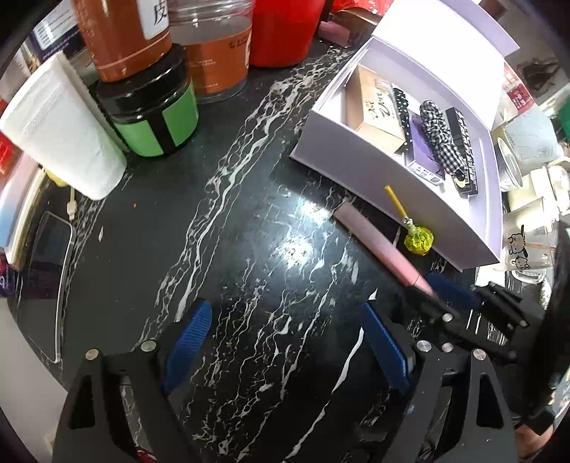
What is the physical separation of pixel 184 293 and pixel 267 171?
11.5 centimetres

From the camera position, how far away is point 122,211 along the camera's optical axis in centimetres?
14.4

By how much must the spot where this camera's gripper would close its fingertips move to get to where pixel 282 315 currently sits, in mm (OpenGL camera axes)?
(-1, -19, -20)

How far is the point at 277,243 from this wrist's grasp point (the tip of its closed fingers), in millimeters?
45

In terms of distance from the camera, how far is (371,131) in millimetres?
157

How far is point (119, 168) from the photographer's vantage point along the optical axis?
5.56 inches

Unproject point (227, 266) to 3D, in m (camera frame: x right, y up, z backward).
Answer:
(-0.040, -0.018, -0.152)

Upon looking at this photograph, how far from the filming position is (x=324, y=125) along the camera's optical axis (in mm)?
129

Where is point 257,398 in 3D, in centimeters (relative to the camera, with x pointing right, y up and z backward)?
(-2.0, -12.0, -13.4)

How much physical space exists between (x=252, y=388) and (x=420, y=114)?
313mm

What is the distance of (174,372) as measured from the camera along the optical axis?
6.4 centimetres

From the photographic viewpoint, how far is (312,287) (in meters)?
0.158

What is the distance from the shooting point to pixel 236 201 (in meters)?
0.162

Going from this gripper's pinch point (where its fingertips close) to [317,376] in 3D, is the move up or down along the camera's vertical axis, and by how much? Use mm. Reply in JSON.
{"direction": "down", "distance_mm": 70}

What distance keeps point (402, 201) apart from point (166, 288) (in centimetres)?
19.2

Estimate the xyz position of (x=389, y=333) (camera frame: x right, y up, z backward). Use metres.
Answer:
(0.045, -0.040, -0.080)

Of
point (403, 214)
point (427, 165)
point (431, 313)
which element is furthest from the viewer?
point (427, 165)

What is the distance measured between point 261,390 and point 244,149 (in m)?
0.195

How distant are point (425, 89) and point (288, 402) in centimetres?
40.2

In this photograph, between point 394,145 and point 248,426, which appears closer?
point 248,426

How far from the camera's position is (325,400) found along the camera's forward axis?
14.1cm

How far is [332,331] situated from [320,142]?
5.54 inches

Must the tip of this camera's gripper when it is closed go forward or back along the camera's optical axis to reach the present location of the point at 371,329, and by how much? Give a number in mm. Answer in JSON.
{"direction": "back", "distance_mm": 35}

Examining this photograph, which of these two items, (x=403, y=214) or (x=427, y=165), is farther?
(x=427, y=165)

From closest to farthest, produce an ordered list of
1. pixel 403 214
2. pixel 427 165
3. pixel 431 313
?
pixel 431 313 < pixel 403 214 < pixel 427 165

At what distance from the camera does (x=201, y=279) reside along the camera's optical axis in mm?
147
